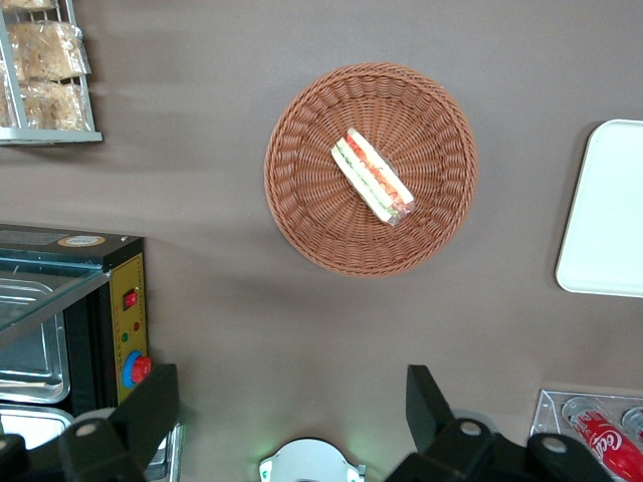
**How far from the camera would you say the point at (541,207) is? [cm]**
60.1 cm or so.

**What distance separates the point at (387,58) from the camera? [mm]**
It's 554 mm away.

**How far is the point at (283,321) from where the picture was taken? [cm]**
Looks like 66.8 cm.

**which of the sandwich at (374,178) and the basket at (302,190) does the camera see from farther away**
Farther: the basket

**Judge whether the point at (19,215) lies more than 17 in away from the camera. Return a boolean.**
true

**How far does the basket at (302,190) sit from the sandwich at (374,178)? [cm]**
It comes to 13.4 cm.

